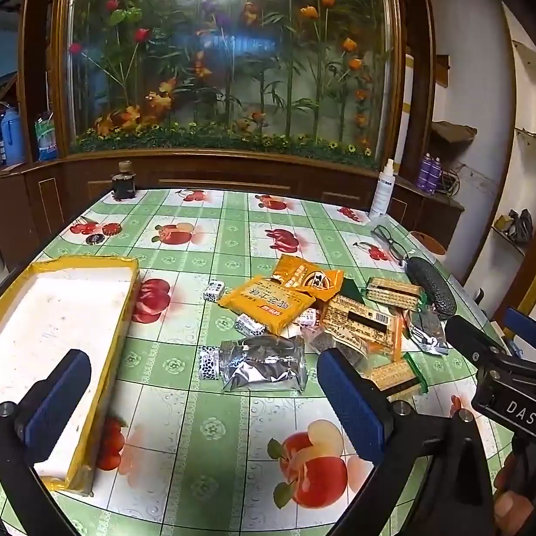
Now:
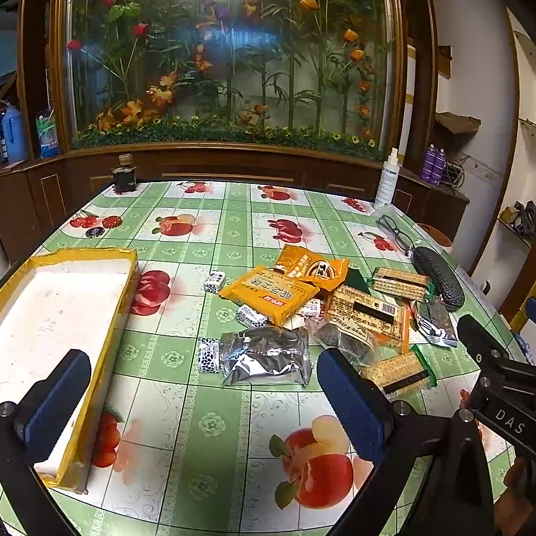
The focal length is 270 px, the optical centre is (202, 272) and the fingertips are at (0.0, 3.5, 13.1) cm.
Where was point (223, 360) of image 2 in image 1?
[222, 367]
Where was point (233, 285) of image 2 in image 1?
[232, 295]
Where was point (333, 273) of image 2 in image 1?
[329, 284]
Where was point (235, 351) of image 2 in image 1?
[235, 359]
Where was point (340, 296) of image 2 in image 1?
[335, 306]
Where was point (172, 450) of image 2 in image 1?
[174, 453]
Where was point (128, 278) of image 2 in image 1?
[130, 287]
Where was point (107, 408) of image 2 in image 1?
[111, 413]
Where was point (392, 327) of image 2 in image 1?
[385, 336]
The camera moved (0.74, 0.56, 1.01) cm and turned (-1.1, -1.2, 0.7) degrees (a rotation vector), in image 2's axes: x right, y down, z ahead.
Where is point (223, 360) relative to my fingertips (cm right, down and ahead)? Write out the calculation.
Same point in image 1: (222, 367)
Lens distortion: small
Corrected for the turn = (222, 367) rotated by (1.1, 1.2, -0.7) degrees = (229, 361)
Parallax in x = 229 - 223 = 6 px, too small to triangulate
Depth: about 24.8 cm
Right of the camera: about 2.0 cm
Down from the camera: about 8.5 cm
From the fingertips = (right, down, depth) - fingertips = (2.0, 8.5, 24.8) - (0.0, 3.5, 13.1) = (2.0, 5.0, 11.7) cm
If I closed now, would that point be between the fingertips? no
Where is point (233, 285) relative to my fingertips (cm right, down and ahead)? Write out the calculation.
Same point in image 1: (232, 295)
Lens distortion: small
Corrected for the turn = (232, 295) rotated by (1.1, 1.2, -0.7) degrees = (238, 289)
Parallax in x = 238 - 233 = 5 px, too small to triangulate
Depth: about 34.1 cm
Right of the camera = (x - centre x) * depth / focal length = (233 - 202) * 34.1 / 270 = 3.9 cm
Down from the camera = (y - centre y) * depth / focal length = (285 - 272) * 34.1 / 270 = 1.6 cm
From the fingertips = (right, down, depth) - fingertips = (3.9, 1.6, 34.1) - (0.0, 3.5, 13.1) = (3.9, -1.9, 21.0) cm
If I closed now, would that point be between the fingertips? no
